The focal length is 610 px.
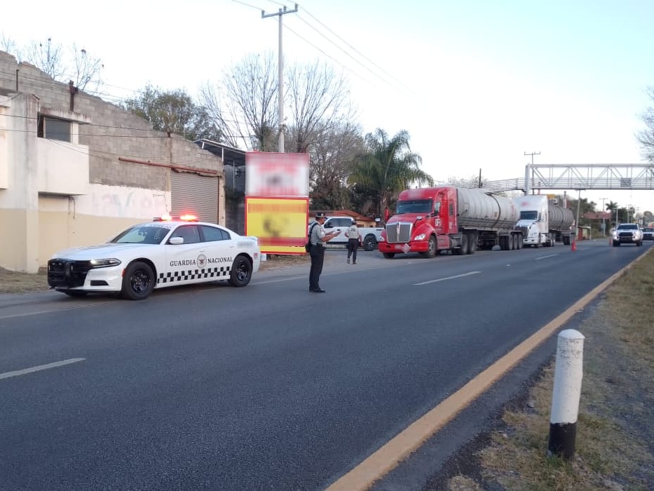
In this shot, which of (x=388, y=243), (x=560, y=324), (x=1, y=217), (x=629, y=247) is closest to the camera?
(x=560, y=324)

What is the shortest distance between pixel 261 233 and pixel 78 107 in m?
7.71

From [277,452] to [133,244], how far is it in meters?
8.92

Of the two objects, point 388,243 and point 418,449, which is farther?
point 388,243

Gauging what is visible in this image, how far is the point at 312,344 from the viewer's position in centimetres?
787

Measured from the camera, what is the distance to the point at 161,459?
4127 mm

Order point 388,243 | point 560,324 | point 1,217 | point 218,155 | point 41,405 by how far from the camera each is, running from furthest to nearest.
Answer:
point 218,155 > point 388,243 > point 1,217 > point 560,324 > point 41,405

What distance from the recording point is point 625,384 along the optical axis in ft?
20.1

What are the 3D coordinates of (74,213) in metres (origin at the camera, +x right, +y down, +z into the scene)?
(-8.38, -1.06, 20.45)

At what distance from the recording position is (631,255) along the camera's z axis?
3111 cm

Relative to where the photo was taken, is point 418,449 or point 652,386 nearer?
point 418,449

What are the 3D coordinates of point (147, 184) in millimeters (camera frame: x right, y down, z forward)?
(-7003, -2395, 24008)

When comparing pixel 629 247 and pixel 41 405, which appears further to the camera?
pixel 629 247

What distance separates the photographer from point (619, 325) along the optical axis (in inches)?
368

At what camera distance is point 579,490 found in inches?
144

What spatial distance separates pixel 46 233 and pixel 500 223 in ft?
82.0

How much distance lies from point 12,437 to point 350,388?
115 inches

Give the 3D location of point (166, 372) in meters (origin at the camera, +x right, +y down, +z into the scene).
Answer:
(-1.67, 1.32, 6.40)

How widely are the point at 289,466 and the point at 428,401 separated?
189 cm

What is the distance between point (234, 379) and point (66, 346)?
8.78 ft

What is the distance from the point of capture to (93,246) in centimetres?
1237

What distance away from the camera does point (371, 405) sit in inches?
214

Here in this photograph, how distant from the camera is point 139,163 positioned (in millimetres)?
23494
